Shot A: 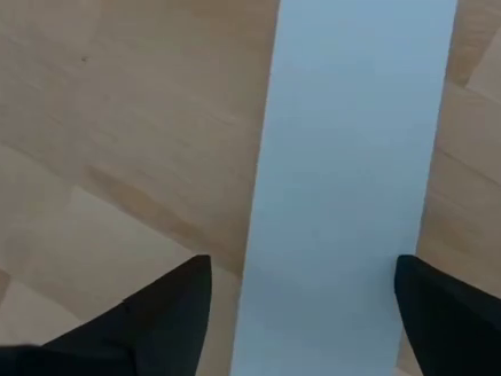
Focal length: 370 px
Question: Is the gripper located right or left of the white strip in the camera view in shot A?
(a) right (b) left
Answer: b

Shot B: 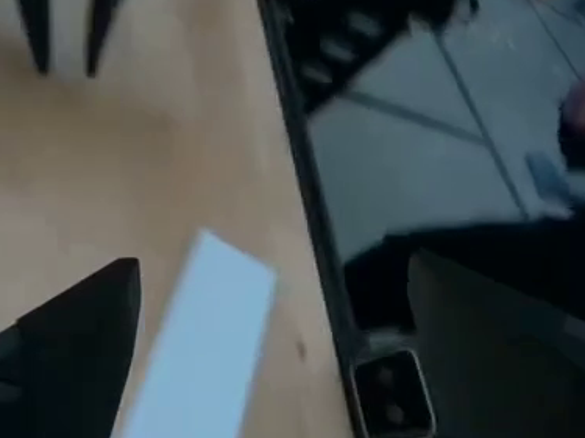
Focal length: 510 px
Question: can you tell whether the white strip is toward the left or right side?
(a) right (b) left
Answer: b

